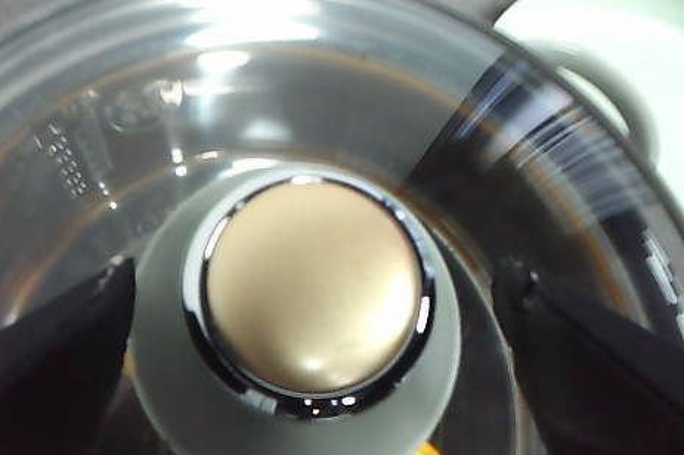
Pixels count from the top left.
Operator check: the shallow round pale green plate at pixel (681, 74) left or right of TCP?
right
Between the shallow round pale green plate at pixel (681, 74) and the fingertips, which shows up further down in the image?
the fingertips
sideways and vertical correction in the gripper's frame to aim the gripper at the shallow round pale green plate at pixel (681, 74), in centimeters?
21.8 cm right and 3.1 cm down
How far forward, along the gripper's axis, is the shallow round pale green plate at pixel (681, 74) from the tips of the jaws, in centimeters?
roughly 27.8 cm
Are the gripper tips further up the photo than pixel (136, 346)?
yes
